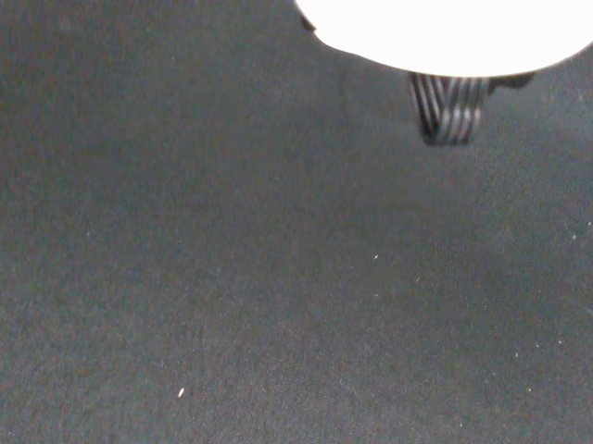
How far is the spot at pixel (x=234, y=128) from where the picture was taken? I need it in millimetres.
211 millimetres
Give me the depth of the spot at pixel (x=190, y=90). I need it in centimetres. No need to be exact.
21 centimetres
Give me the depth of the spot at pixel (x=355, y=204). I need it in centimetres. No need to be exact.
21 centimetres
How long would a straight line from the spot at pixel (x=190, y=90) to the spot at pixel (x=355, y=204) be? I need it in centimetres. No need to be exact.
7 centimetres
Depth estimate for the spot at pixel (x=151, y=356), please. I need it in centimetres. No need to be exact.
21 centimetres
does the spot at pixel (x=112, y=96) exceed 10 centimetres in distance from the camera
Yes
